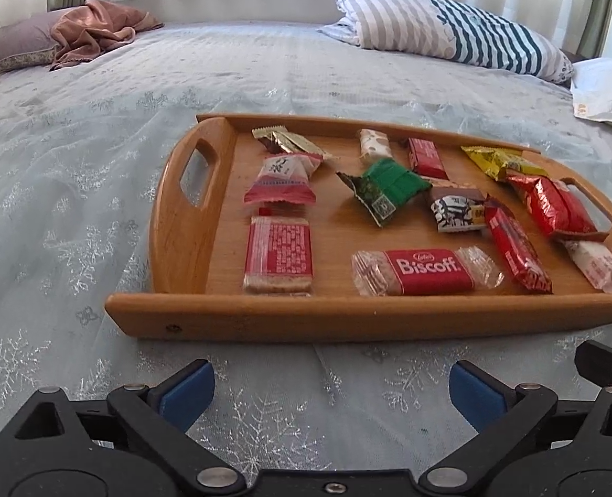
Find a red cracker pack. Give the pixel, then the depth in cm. (279, 252), 21.0cm
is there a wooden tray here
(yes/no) yes
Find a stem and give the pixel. can't see any stem
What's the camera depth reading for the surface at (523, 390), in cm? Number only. 8.9
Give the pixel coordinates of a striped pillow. (457, 32)
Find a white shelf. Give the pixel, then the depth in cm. not in view
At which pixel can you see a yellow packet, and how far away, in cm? (499, 161), 31.6cm
